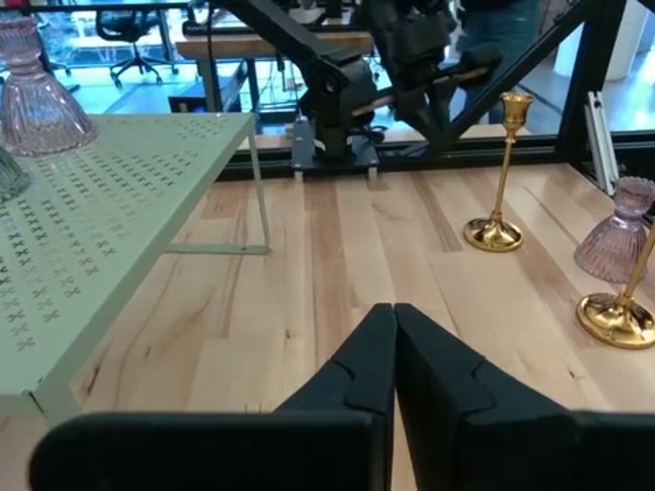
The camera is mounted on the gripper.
Please compute the straight-line distance between the spot at <350, 343> and the spot at <545, 338>. (Unit: centimetres) Roughly is fine.
35cm
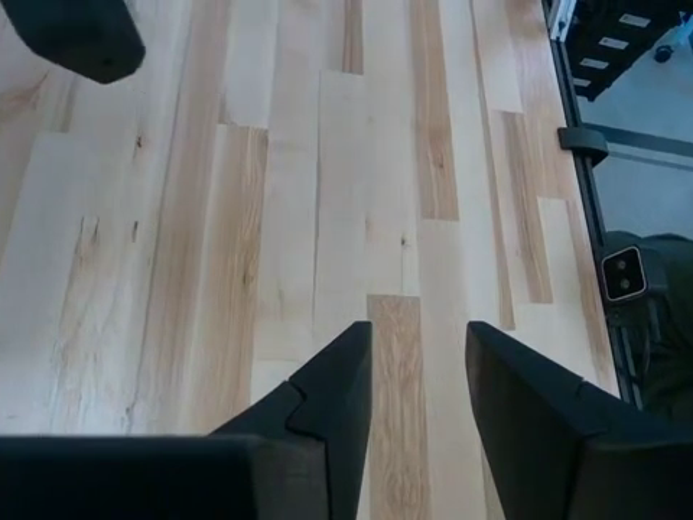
Please compute the straight-line distance between the spot at <529, 283> and the spot at <70, 32>. (Unit: centimetres) Roughly is fine.
39cm
